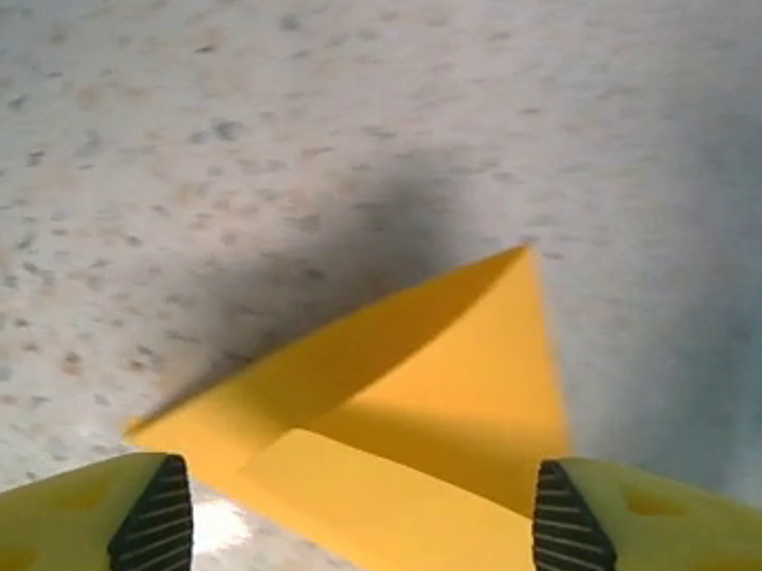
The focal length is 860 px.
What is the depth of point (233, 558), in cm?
18.0
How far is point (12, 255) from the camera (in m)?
0.146
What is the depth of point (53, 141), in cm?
14.9
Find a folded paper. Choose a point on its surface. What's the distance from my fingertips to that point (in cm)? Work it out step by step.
Where the fingertips would meet: pixel (362, 495), depth ≈ 9.3 cm
Folded paper: pixel (409, 413), depth ≈ 16.1 cm
Ahead = object depth - fingertip depth = 16.1 - 9.3 = 6.8 cm
Right of the fingertips ≈ 1.0 cm
Down from the fingertips ≈ 1.0 cm
Straight-line distance = sqrt(ahead^2 + right^2 + down^2) = sqrt(6.8^2 + 1.0^2 + 1.0^2) = 6.9 cm
